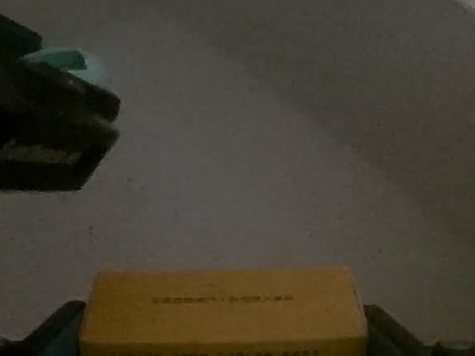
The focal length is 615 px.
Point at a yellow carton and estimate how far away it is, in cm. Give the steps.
Position in the image: (225, 342)
Edges: (80, 350), (365, 344)
Span in pixels = √((365 - 80)² + (350 - 344)²) = 285 px
Physical span ≈ 5.8 cm
Depth = focal length × physical span / span in pixels = 615 × 5.8 / 285 = 12.5 cm
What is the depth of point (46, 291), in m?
0.251
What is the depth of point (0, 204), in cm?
27.4
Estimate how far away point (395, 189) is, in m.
0.283
